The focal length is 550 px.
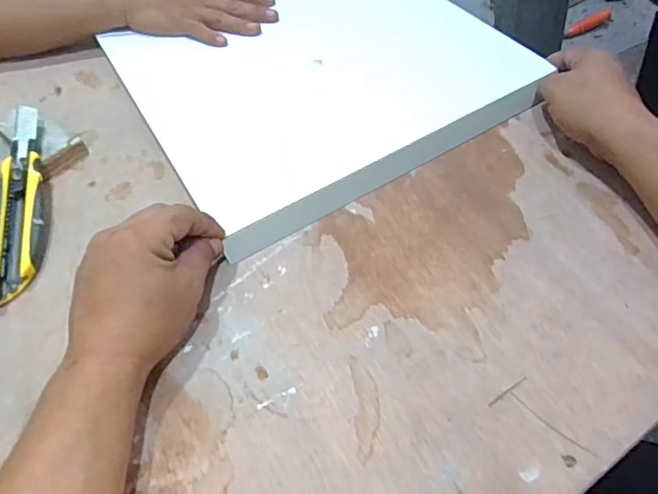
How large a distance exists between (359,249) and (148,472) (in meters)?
0.200

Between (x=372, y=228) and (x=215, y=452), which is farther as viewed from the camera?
(x=372, y=228)

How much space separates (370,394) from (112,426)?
0.487 feet

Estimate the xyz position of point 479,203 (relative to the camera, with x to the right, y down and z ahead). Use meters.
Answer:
(0.126, -0.037, 0.442)

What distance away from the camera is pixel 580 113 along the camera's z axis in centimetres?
41.8

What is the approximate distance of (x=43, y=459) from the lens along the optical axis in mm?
311

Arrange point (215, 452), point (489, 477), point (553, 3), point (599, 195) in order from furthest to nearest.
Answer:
point (553, 3), point (599, 195), point (215, 452), point (489, 477)

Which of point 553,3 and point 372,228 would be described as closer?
point 372,228

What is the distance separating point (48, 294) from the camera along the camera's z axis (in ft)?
1.489

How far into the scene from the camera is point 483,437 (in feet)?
1.088

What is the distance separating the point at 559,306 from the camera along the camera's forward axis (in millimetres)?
374

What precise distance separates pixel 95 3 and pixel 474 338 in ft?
1.858

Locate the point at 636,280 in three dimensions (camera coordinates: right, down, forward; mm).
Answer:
(222, 24, 376)

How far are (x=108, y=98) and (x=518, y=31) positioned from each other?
0.719m

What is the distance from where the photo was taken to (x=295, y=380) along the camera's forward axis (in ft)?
1.225

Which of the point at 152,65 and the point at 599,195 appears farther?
the point at 152,65

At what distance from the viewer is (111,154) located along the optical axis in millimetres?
550

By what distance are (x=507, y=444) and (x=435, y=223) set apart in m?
0.176

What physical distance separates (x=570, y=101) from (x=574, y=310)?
0.576 ft

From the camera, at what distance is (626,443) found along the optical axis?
31.3 cm

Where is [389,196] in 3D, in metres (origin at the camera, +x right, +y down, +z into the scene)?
(0.053, -0.044, 0.461)

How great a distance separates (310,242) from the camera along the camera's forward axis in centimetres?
44.3

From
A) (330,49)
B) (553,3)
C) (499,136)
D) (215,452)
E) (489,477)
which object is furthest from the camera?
(553,3)
